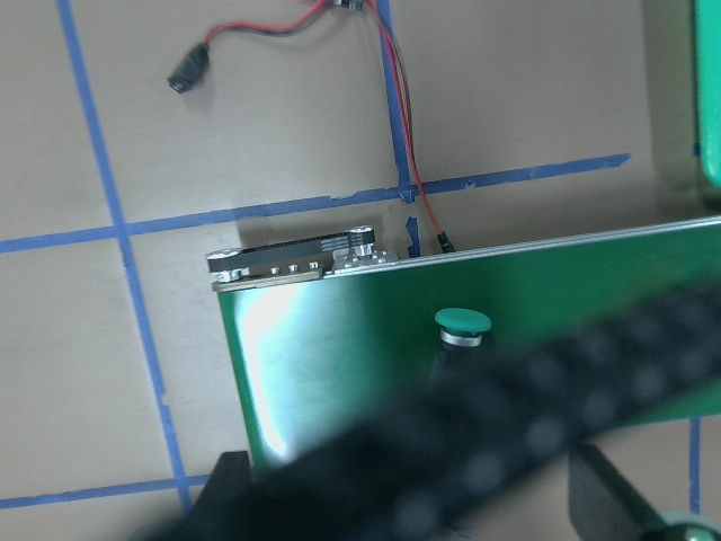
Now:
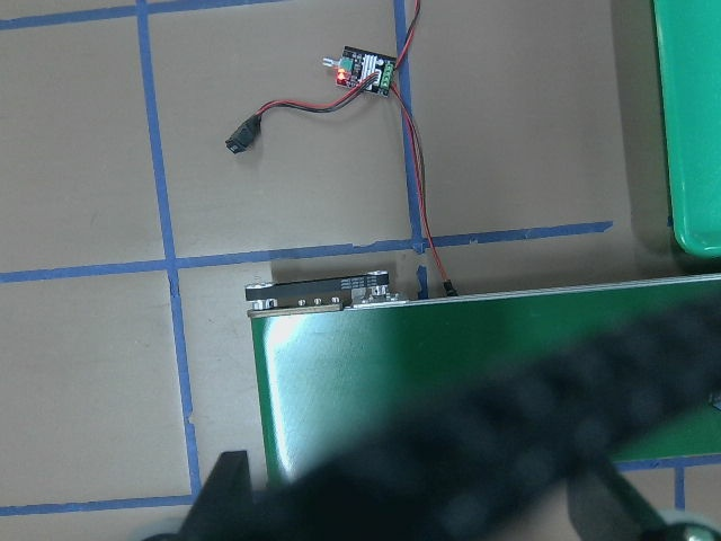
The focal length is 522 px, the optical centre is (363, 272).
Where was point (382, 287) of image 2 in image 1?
[367, 246]
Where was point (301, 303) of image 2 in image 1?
[274, 271]
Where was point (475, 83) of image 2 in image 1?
out of view
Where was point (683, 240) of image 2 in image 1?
[711, 172]
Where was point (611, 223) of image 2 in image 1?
[628, 156]
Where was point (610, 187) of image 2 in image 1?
[627, 112]
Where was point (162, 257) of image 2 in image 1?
[109, 223]
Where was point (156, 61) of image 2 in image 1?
out of view
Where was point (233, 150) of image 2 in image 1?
[178, 89]
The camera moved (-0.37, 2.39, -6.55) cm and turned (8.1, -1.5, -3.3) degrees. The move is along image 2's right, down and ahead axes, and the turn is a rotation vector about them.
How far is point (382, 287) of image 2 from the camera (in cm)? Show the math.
In image 1: (367, 246)
Lens distortion: small
With the camera's turn undone = (367, 246) rotated by (-8.1, 1.5, 3.3) degrees = (380, 321)
Parallax in y = 321 - 287 = 34 px
Pixels from centre = 321 - 272 = 49 px
Depth = (focal length * move down - pixels from centre * move ahead) / parallax = (522 * 2.39 - 49 * (-6.55)) / 34 = (1247.58 - (-320.95)) / 34 = 1568.53 / 34 = 46.1 cm
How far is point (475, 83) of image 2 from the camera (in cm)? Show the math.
In image 1: out of view, so can't triangulate
Depth by eye: about 48.6 cm
